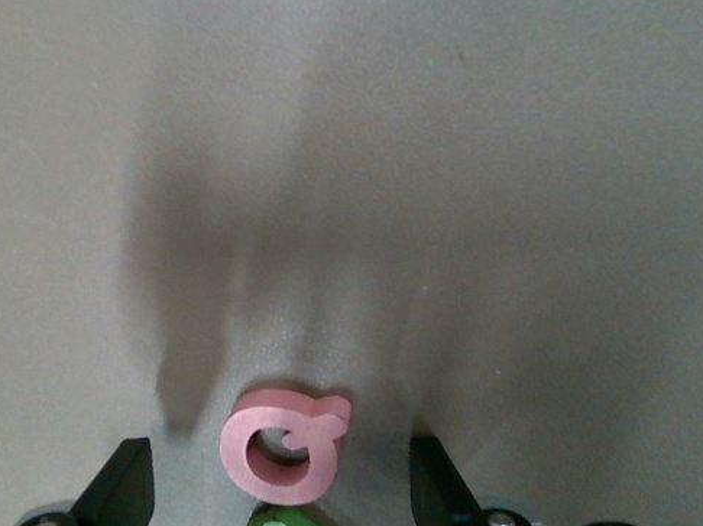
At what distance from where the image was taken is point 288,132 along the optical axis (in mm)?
125

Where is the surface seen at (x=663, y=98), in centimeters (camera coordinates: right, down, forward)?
(6.1, -3.2, 11.3)

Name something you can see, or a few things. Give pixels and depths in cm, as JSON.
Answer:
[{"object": "pink-red letter", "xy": [282, 445], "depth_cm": 15.4}]

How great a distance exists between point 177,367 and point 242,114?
0.07 meters

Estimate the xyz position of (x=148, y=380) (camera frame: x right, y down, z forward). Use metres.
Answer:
(-0.057, 0.033, 0.154)

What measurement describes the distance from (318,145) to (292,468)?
88mm

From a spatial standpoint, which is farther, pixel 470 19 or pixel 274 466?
pixel 274 466

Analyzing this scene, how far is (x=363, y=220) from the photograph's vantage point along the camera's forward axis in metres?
0.13

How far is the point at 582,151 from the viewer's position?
0.12 m

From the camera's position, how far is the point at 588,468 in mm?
144

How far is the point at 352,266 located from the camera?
13.4 cm

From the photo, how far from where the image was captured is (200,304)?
14.3cm

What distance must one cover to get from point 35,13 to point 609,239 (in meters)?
0.14

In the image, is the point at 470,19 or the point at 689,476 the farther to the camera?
the point at 689,476

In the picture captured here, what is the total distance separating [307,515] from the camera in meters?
0.16

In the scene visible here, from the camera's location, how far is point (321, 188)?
0.421 feet

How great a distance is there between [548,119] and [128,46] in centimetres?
9.3

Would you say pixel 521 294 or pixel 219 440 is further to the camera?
pixel 219 440
